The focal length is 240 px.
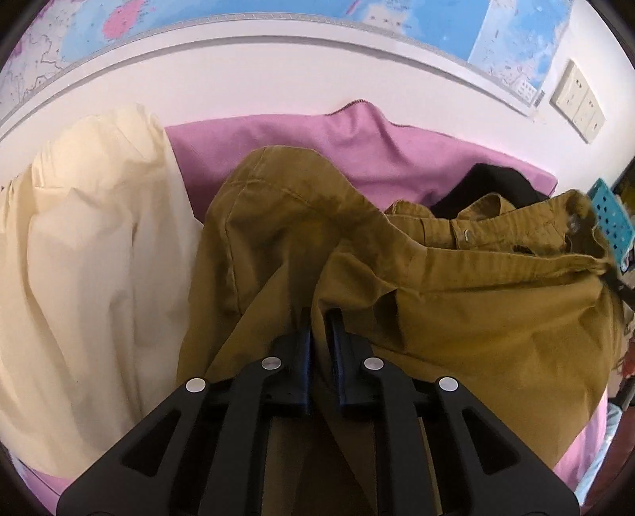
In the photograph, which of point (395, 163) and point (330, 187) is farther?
point (395, 163)

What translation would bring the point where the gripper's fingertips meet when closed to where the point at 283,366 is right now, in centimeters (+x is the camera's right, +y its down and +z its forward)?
(-1.1, -0.1, -5.7)

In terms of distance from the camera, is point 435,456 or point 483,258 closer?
point 435,456

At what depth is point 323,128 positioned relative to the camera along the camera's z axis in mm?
164

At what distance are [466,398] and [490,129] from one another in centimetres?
25.4

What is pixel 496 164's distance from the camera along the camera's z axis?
0.22m

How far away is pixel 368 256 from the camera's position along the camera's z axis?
13.0 centimetres

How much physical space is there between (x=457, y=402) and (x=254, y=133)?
187 millimetres

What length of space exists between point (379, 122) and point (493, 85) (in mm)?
124

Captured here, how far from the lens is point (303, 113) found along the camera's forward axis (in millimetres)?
154

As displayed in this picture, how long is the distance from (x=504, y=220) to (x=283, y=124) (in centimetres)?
19.4

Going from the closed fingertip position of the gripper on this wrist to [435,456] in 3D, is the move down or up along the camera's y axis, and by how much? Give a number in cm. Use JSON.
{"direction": "down", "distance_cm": 2.2}

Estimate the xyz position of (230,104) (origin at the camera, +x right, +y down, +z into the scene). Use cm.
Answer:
(-6.0, -10.6, 13.4)

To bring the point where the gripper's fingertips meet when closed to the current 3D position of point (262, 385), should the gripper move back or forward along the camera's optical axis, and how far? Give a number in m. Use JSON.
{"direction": "back", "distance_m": 0.066}

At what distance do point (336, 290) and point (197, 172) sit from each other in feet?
0.44

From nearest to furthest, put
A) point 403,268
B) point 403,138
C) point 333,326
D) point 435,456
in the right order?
point 435,456 < point 333,326 < point 403,268 < point 403,138

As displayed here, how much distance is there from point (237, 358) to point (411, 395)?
7.1 centimetres

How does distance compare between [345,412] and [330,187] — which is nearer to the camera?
[345,412]

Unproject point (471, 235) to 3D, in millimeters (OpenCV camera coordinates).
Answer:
(119, -20, 165)

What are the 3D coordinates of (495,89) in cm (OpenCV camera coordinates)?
(16.1, -15.7, 13.7)

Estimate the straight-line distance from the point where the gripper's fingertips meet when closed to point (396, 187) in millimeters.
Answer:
150

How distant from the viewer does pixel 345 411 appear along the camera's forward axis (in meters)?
0.06

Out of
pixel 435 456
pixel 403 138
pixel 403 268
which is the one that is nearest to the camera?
pixel 435 456

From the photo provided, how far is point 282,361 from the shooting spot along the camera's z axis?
0.253 feet

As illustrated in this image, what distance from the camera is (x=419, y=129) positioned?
18.0cm

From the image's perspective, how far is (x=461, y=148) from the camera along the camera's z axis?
201mm

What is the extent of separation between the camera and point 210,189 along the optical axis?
0.17m
